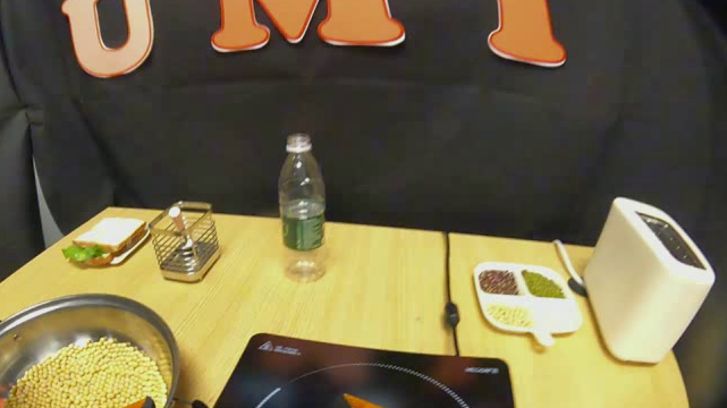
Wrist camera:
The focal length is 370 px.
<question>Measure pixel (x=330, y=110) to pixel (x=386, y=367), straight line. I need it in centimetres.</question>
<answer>53 cm</answer>
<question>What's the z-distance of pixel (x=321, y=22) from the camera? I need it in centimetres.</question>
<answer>60 cm</answer>
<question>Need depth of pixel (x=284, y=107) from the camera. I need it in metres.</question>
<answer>0.69 m</answer>
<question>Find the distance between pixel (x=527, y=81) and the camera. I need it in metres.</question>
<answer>0.60 m</answer>
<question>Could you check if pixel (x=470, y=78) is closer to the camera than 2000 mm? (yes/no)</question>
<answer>yes</answer>
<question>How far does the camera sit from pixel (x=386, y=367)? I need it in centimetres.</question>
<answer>32 cm</answer>
